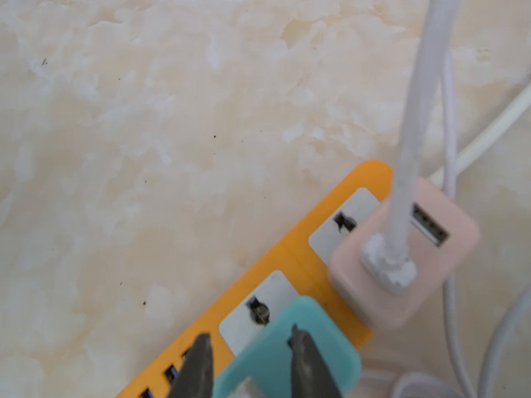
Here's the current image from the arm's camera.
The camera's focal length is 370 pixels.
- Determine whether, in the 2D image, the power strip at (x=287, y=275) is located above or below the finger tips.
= Above
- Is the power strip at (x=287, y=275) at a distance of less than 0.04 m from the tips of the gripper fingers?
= No
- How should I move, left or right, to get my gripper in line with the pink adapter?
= right
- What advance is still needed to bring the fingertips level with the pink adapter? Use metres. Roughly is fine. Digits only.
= 0.02
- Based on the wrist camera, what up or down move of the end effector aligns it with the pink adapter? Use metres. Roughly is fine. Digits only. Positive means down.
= -0.02
